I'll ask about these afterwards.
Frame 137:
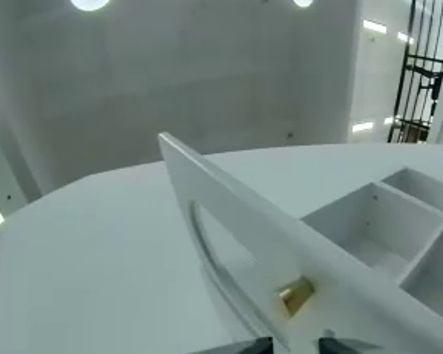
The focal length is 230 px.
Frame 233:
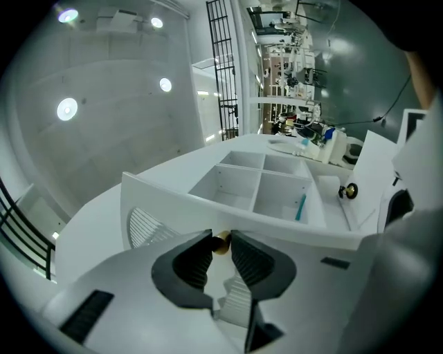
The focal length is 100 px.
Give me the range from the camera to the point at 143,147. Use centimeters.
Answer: 387 centimetres
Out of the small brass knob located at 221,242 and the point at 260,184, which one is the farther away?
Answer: the point at 260,184
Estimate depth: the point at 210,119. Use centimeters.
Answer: 524 centimetres
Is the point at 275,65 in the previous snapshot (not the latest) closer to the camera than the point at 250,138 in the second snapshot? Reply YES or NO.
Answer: NO
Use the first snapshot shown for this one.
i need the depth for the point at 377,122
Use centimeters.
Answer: 505 centimetres
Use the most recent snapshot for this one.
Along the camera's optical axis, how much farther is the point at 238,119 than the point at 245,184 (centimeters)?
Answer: 353 centimetres
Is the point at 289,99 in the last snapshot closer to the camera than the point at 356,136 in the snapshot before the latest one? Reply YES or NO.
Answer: YES
